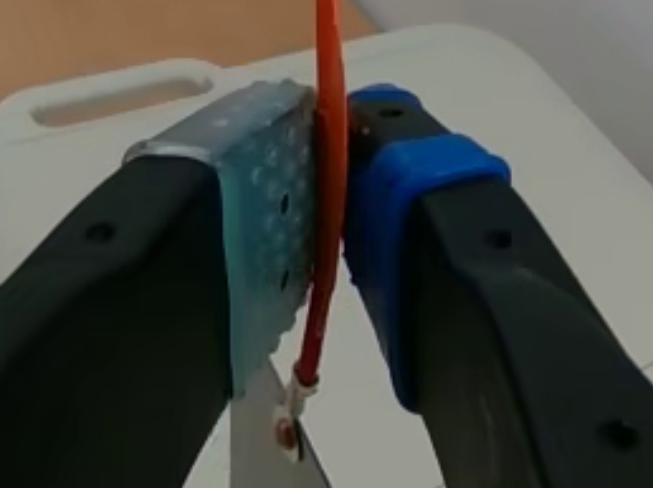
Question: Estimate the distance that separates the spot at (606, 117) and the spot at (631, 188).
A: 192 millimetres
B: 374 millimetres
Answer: A

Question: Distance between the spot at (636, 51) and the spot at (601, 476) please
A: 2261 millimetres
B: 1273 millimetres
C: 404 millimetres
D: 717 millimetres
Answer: D

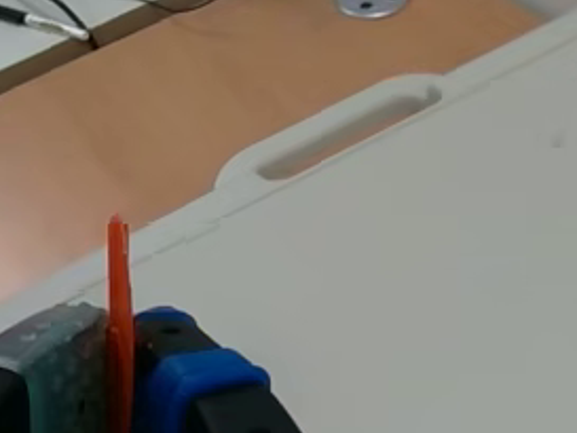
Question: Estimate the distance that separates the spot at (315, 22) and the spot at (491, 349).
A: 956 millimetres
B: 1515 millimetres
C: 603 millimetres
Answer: C

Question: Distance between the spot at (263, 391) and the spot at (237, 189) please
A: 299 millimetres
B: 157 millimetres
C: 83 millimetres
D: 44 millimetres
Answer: A

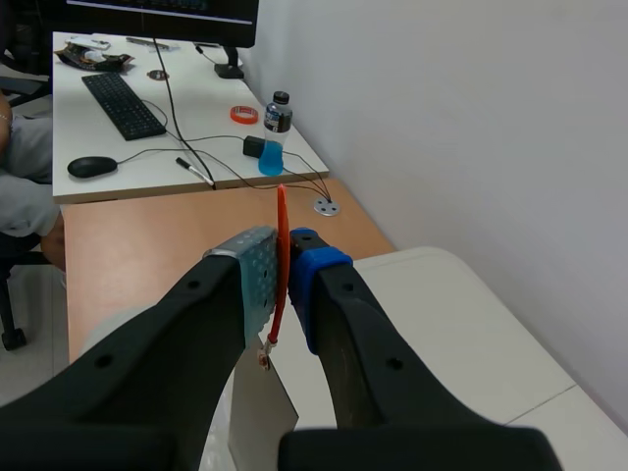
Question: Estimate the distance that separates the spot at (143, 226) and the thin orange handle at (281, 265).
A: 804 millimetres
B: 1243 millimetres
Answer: A

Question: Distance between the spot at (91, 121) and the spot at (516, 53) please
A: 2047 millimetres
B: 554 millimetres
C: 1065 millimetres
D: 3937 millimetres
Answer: C

